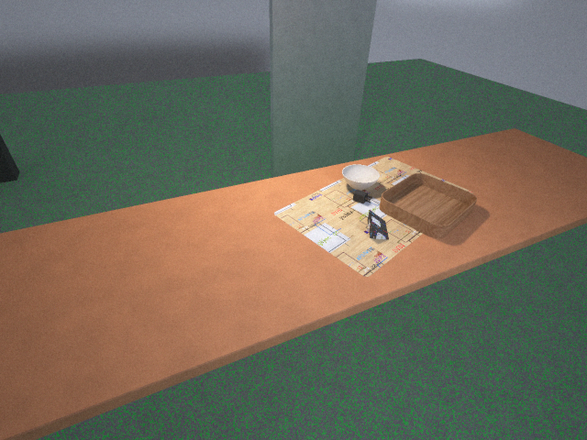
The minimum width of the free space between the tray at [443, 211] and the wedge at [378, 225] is 2.8 cm.
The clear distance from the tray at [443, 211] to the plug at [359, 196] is 2.4 cm.
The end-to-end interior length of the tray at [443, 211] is 21.3 cm.
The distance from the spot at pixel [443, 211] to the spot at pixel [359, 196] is 23.7 cm.
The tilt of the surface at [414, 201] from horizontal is 0 deg.
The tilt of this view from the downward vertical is 53 deg.
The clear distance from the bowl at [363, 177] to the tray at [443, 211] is 4.6 cm.
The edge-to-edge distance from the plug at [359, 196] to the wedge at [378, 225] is 6.8 cm.
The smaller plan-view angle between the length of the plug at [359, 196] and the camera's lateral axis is 34 deg.
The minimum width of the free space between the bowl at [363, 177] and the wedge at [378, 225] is 11.5 cm.
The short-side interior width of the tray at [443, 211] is 19.1 cm.
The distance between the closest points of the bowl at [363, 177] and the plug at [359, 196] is 1.3 cm.
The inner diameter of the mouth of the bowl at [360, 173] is 10.8 cm.
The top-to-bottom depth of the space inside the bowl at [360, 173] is 4.4 cm.
